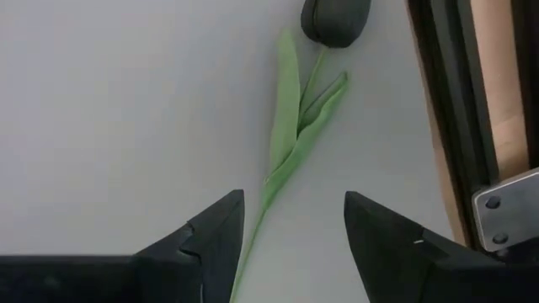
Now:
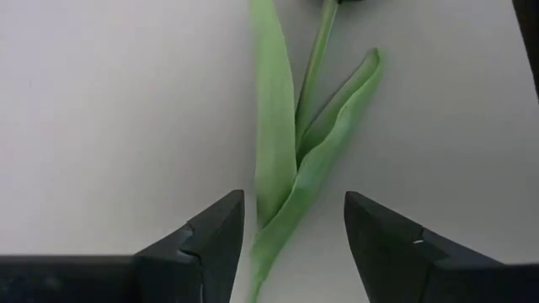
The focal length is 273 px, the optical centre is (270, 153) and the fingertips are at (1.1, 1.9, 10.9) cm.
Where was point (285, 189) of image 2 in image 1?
[288, 150]
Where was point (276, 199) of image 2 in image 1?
[282, 156]
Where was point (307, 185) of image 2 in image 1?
[301, 150]
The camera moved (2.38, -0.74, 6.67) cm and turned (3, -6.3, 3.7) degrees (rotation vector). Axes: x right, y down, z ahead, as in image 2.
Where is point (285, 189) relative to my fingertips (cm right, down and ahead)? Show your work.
In image 1: (288, 150)
Lens distortion: small
Corrected for the turn = (288, 150) rotated by (-3, 6.3, -3.7) degrees = (319, 162)
Disparity in x = 319 − 285 = 34 px
Pixels from centre = 319 − 270 = 49 px
Depth = (focal length × move right − pixels from centre × move ahead) ÷ disparity = (273 × 2.38 − 49 × 6.67) ÷ 34 = (649.74 − 326.83) ÷ 34 = 322.91 ÷ 34 = 9.5 cm
Right of the camera = (x − centre x) × depth ÷ focal length = (285 − 270) × 9.5 ÷ 273 = 0.5 cm
Down from the camera = (y − centre y) × depth ÷ focal length = (189 − 153) × 9.5 ÷ 273 = 1.3 cm
From the fingertips = (right, down, depth) − fingertips = (0.5, 1.3, 9.5) − (1.1, 1.9, 10.9) = (-0.6, -0.6, -1.4) cm
Between the fingers? maybe
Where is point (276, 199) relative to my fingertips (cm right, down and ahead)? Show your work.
In image 1: (282, 156)
Lens distortion: small
Corrected for the turn = (282, 156) rotated by (-3, 6.3, -3.7) degrees = (313, 169)
Disparity in x = 313 − 276 = 37 px
Pixels from centre = 313 − 270 = 43 px
Depth = (focal length × move right − pixels from centre × move ahead) ÷ disparity = (273 × 2.38 − 43 × 6.67) ÷ 37 = (649.74 − 286.81) ÷ 37 = 362.93 ÷ 37 = 9.8 cm
Right of the camera = (x − centre x) × depth ÷ focal length = (276 − 270) × 9.8 ÷ 273 = 0.2 cm
Down from the camera = (y − centre y) × depth ÷ focal length = (199 − 153) × 9.8 ÷ 273 = 1.7 cm
From the fingertips = (right, down, depth) − fingertips = (0.2, 1.7, 9.8) − (1.1, 1.9, 10.9) = (-0.9, -0.2, -1.1) cm
Between the fingers? yes
